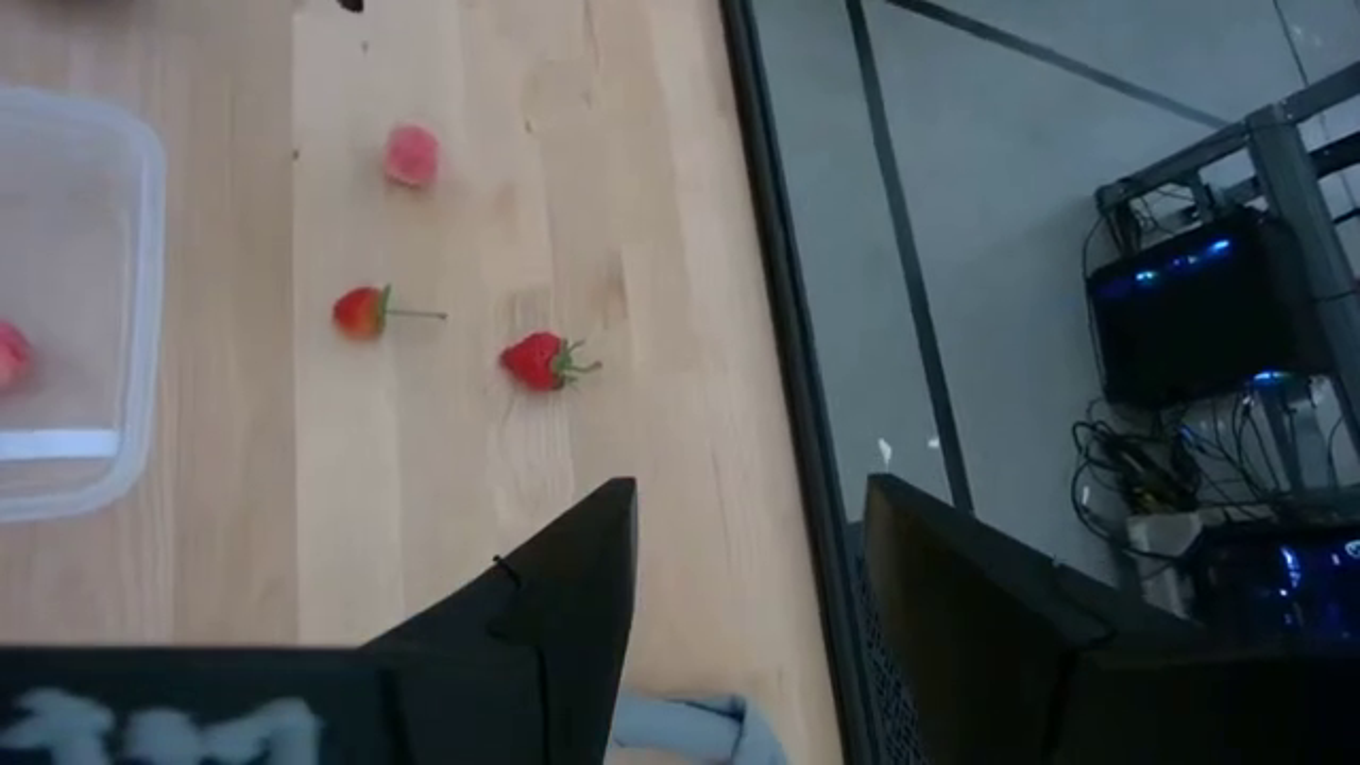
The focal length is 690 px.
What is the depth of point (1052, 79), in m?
2.63
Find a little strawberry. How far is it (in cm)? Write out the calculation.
Pixel: (536, 360)
Endpoints: (535, 334), (562, 384)
Apparent span = √((562 - 535)² + (384 - 334)²) = 57 px
Actual span ≈ 3.2 cm
Distance from the camera = focal length · actual span / apparent span = 690 · 3.2 / 57 = 38.7 cm
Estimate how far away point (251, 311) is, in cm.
34.1
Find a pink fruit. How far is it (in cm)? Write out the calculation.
Pixel: (413, 145)
Endpoints: (408, 185), (414, 125)
Apparent span = √((414 - 408)² + (185 - 125)²) = 60 px
Actual span ≈ 3.3 cm
Distance from the camera = focal length · actual span / apparent span = 690 · 3.3 / 60 = 38.0 cm
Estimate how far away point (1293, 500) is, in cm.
203.1
